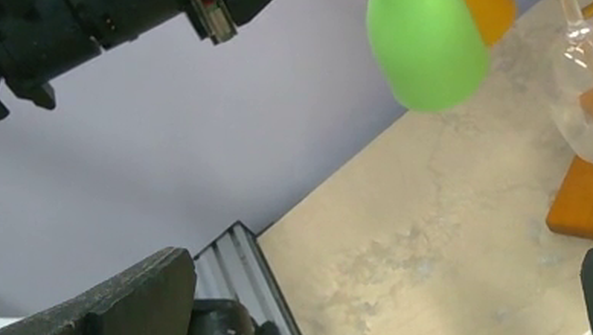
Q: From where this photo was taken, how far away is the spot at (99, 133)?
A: 31.6 inches
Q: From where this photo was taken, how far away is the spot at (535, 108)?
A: 28.4 inches
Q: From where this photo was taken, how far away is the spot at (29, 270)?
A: 33.9 inches
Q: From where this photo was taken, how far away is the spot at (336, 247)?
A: 30.8 inches
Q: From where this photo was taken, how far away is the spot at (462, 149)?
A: 29.6 inches
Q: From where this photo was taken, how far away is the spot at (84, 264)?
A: 34.6 inches
